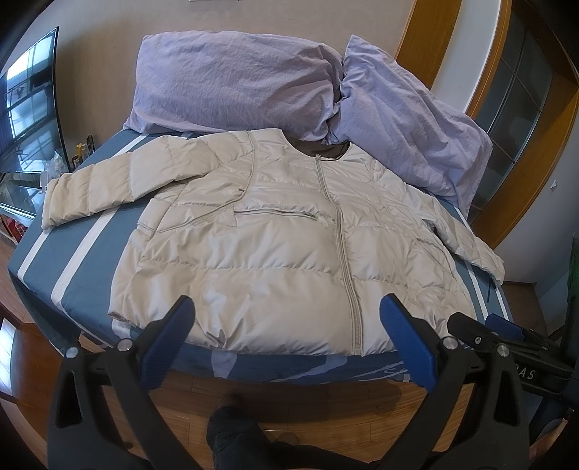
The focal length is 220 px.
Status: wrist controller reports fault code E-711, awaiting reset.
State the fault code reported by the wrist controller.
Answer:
The wrist controller reports fault code E-711.
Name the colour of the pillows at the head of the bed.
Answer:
Light greyish lavender
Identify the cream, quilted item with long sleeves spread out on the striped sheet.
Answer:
A puffer jacket
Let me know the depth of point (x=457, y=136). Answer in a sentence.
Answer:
It's roughly 20.4 inches from the lens.
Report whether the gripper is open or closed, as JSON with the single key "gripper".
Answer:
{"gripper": "open"}
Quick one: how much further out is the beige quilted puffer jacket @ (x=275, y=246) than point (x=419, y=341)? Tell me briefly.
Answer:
7.8 inches.
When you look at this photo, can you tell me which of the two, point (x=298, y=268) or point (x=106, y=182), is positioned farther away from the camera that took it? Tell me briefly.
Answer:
Looks like point (x=106, y=182).
